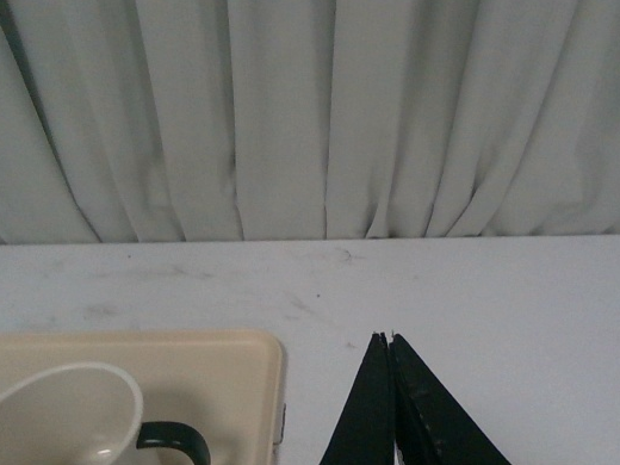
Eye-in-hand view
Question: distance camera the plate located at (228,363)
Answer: 41.8 cm or so.

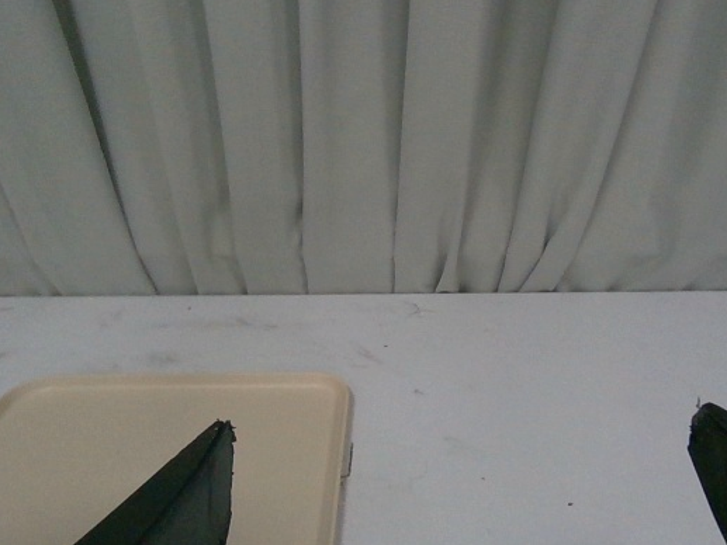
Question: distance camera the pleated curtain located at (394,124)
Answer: 53.9 cm or so.

